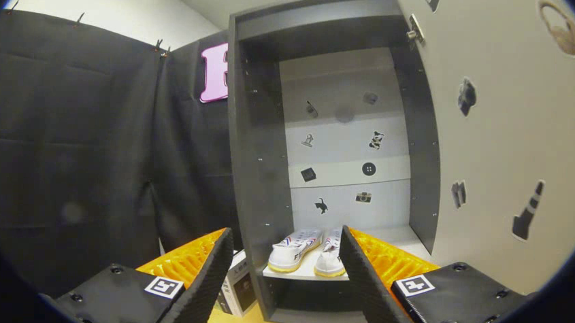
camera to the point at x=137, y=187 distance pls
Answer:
850 millimeters
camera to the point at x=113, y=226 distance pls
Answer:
708 millimeters
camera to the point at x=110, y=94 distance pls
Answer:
782 millimeters
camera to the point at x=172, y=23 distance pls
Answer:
1402 millimeters
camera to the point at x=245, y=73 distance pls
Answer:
414 millimeters
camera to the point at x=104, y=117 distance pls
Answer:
757 millimeters
